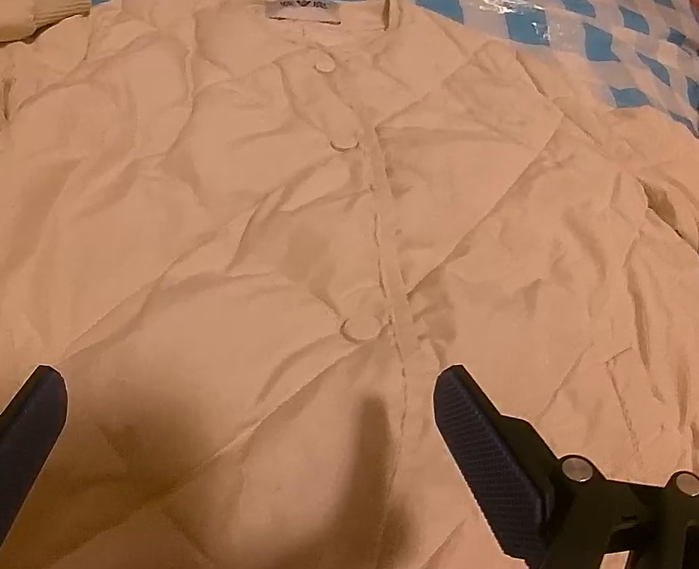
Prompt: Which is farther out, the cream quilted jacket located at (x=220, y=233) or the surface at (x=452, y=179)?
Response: the surface at (x=452, y=179)

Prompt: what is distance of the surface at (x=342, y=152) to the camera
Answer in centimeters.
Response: 25.6 cm

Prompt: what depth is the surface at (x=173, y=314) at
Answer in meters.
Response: 0.180 m

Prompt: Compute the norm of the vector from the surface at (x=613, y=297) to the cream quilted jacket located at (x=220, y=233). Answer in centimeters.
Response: 22.0 cm

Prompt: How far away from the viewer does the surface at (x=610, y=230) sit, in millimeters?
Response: 272 mm

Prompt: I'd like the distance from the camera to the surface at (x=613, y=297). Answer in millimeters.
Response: 240 mm

